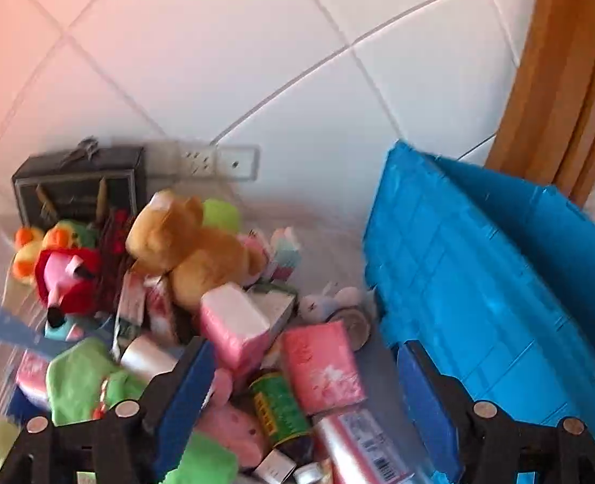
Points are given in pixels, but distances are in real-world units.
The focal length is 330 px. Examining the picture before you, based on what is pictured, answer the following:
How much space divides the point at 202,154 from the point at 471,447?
68.8 centimetres

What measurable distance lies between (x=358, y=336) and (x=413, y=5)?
0.673 meters

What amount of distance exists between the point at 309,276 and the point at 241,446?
0.386m

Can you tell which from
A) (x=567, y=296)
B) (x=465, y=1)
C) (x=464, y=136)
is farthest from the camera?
(x=464, y=136)

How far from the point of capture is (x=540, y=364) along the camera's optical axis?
180mm

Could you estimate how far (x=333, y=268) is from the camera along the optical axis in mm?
668

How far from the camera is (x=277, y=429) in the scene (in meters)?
0.312

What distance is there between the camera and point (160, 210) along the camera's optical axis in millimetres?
360

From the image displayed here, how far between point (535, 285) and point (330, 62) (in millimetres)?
571

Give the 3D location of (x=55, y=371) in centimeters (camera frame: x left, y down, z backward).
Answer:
(23.5, 12.1, -23.9)

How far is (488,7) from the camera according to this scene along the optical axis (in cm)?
54.7

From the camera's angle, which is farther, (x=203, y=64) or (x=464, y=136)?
(x=464, y=136)

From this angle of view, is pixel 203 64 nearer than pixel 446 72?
Yes

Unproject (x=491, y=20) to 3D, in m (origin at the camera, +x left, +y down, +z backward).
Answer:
(-0.466, -0.548, -0.568)

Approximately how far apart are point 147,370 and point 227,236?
0.206 metres

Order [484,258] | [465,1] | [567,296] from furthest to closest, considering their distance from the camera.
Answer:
[465,1], [567,296], [484,258]

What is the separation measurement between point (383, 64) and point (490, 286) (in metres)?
0.558

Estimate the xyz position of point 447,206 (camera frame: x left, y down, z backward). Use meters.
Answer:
(-0.164, -0.040, -0.336)

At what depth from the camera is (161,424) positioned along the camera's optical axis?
0.219 feet

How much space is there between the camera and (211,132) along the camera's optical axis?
25.33 inches

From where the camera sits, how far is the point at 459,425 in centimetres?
6.7

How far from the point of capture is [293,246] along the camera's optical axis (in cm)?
57.6
